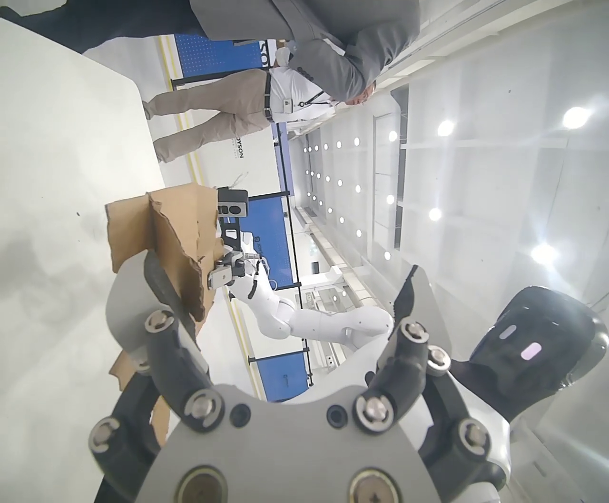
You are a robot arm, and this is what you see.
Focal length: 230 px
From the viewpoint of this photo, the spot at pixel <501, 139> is 127.0 inches away.
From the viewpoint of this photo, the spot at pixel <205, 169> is 114.0 inches away.
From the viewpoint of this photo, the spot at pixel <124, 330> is 3.2 inches away.
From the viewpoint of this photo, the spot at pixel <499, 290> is 145.2 inches away.
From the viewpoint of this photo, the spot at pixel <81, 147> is 13.9 inches away.
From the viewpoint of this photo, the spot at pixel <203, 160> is 111.9 inches away.
